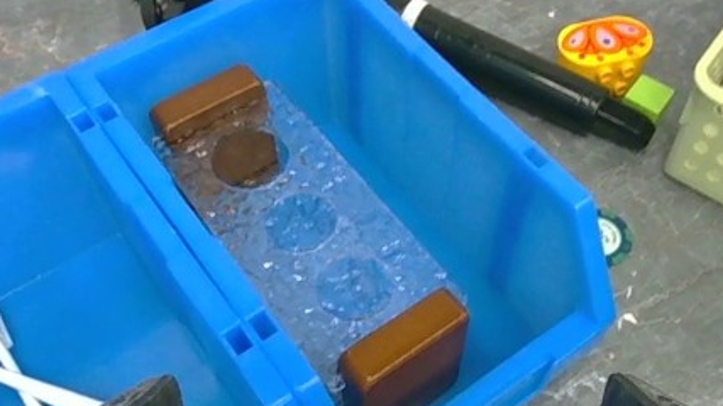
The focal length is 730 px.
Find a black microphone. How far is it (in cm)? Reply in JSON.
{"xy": [507, 71], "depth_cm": 46.2}
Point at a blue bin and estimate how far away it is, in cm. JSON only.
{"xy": [496, 208], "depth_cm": 35.9}
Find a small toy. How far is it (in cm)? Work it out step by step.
Position in the image: (607, 46)
Edges: (570, 25), (642, 67)
Apparent size = sqrt((642 - 570)**2 + (67 - 25)**2) = 83 px
Real size ~ 5.4 cm
Distance from the camera = focal length * real size / apparent size = 730 * 5.4 / 83 = 47.5 cm
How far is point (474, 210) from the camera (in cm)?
37.8
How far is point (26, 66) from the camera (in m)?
0.49
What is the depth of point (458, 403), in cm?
32.4
